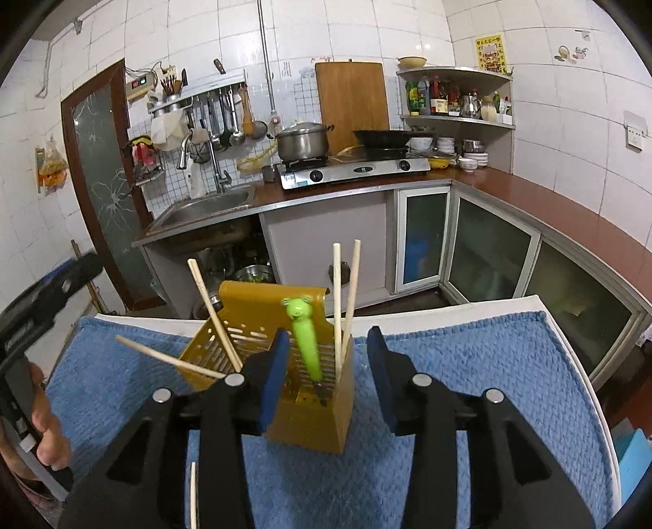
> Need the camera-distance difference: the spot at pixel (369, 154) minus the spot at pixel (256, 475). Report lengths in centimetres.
94.1 centimetres.
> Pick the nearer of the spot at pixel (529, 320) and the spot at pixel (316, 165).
The spot at pixel (529, 320).
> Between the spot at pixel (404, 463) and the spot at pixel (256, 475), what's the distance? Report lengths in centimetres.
15.9 centimetres.
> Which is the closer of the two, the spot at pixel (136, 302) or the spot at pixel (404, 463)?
The spot at pixel (404, 463).
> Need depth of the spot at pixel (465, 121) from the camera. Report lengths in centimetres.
106.0 centimetres.
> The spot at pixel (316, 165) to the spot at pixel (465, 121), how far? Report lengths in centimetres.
89.0 centimetres.
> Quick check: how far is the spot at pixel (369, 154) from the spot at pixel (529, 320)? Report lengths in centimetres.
105.1 centimetres.
